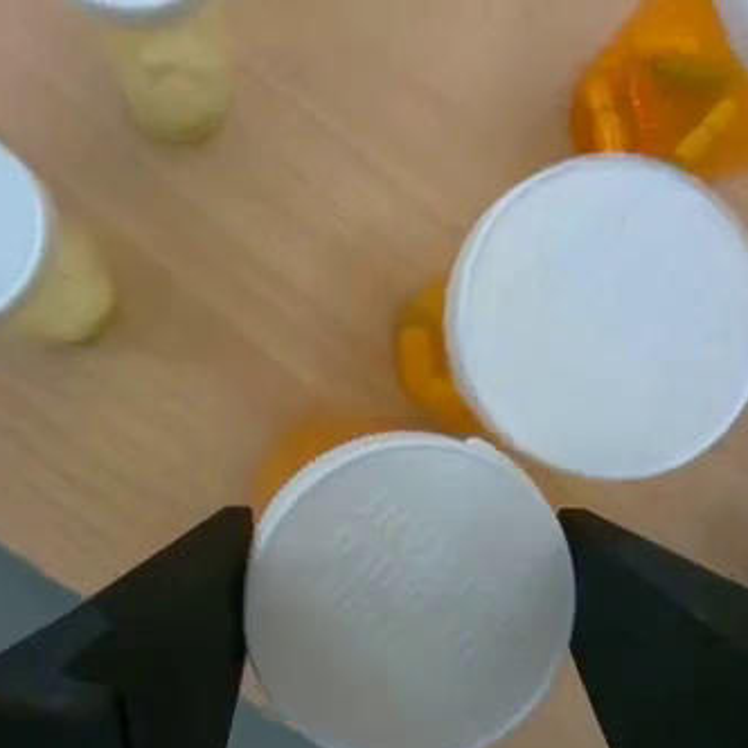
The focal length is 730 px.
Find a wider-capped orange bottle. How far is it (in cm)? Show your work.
Pixel: (602, 316)
Edges: (503, 442), (715, 194)
Size in the image = sqrt((715 - 503)^2 + (442 - 194)^2) = 326 px
True size: about 3.7 cm
Depth = focal length * true size / size in the image = 730 * 3.7 / 326 = 8.3 cm
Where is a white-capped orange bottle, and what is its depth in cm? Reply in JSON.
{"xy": [406, 598], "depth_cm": 9.0}
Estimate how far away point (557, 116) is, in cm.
13.3
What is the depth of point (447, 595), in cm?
9.0
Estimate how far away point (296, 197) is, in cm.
12.8
